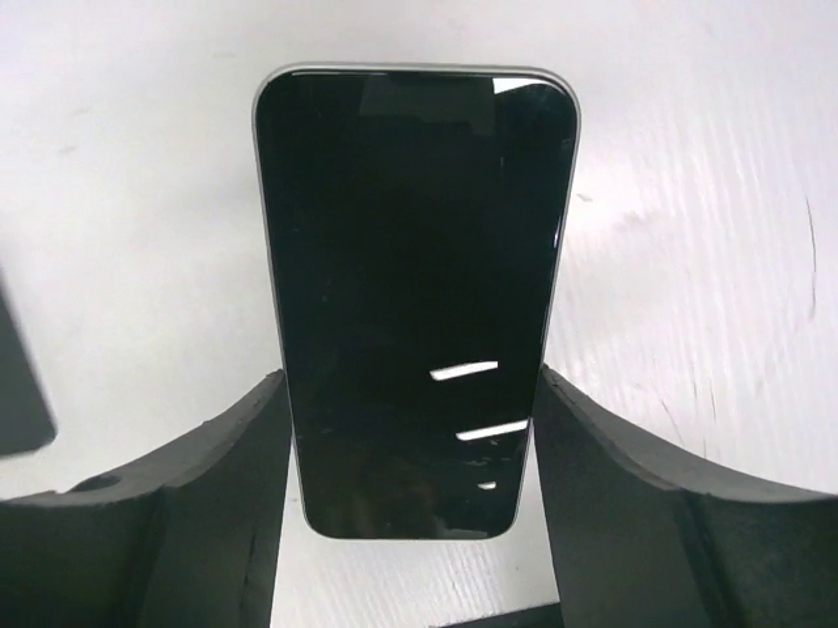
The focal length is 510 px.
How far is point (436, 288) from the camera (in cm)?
12.5
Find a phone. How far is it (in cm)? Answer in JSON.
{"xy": [417, 182], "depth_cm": 11.4}
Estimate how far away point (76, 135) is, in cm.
21.1
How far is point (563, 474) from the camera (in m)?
0.111
